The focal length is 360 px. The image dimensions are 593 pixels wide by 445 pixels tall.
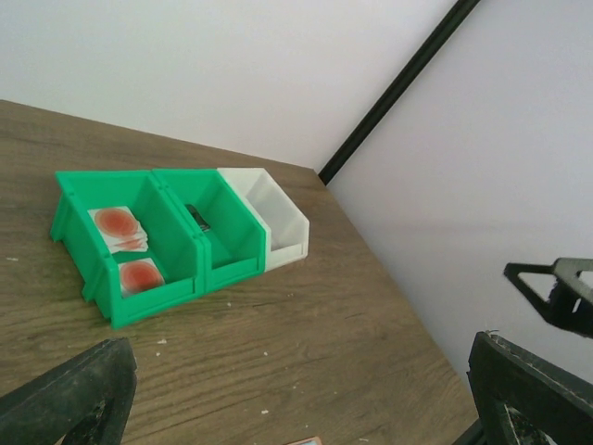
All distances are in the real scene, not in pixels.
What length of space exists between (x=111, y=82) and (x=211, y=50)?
0.580ft

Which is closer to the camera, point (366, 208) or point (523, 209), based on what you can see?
point (523, 209)

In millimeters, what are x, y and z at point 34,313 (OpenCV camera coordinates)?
(-268, 89, 362)

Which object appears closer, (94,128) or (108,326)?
(108,326)

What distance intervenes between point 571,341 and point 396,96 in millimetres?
652

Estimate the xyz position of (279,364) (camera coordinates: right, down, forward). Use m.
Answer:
(-0.029, 0.190, 0.495)

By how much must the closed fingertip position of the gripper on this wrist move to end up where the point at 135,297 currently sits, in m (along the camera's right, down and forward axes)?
(-0.177, 0.042, 0.293)

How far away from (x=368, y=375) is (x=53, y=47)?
688 millimetres

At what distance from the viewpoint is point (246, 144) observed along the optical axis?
0.846 meters

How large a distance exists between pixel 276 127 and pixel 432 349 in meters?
0.595

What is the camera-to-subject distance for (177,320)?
1.482 ft

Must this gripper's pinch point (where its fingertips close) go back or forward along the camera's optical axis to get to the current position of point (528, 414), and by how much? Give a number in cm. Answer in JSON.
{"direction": "back", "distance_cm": 2.2}

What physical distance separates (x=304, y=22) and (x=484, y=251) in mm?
588

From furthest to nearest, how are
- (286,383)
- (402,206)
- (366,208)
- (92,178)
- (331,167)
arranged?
(331,167) → (366,208) → (402,206) → (286,383) → (92,178)

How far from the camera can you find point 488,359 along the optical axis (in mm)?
85

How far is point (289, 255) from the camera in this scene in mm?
618

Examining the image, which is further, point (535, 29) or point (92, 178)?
point (535, 29)

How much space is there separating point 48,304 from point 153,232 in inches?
5.94

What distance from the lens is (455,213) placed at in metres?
0.815

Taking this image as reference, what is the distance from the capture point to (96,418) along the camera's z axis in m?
0.081

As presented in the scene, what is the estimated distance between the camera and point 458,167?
32.11 inches

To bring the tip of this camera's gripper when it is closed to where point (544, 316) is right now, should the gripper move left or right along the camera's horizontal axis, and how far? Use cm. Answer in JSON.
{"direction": "right", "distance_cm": 25.3}

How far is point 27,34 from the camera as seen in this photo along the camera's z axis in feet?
1.631

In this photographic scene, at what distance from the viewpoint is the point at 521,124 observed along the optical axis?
72.9 cm

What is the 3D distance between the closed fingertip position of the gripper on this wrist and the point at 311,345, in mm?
483

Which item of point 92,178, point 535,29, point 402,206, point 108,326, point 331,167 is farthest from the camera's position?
point 331,167

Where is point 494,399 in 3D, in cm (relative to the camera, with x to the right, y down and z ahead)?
(4.5, 4.0, 8.3)
